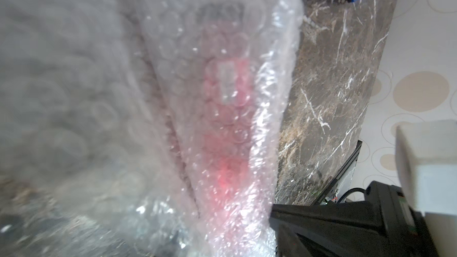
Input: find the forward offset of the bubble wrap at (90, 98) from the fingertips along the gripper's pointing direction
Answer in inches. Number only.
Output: 1.1
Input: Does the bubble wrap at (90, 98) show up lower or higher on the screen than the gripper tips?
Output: higher
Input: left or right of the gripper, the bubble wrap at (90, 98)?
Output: left
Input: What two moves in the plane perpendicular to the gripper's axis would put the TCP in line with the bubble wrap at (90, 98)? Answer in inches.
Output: left 3.0; up 2.5
